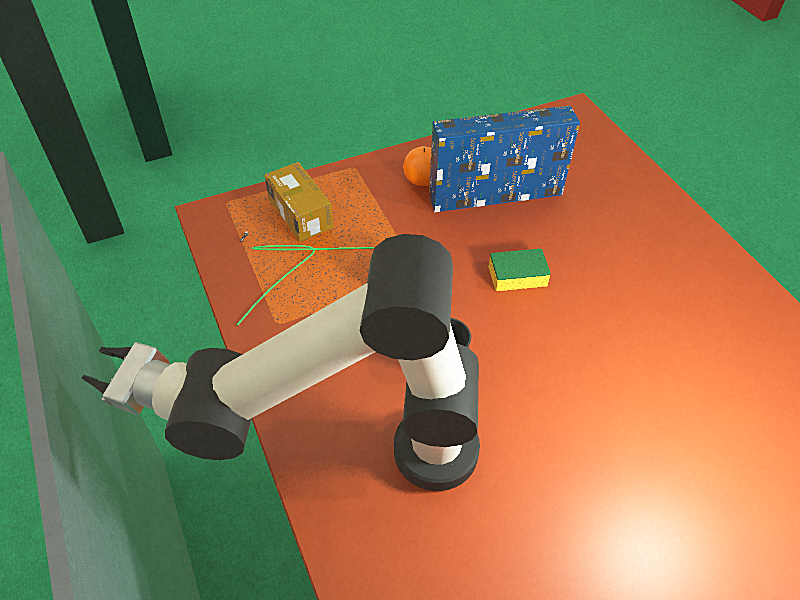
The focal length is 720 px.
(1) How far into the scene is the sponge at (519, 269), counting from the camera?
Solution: 1.31 meters
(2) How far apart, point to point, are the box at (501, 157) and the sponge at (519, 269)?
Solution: 0.23 meters
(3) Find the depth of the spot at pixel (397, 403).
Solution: 1.17 meters
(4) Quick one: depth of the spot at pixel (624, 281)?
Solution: 1.34 meters
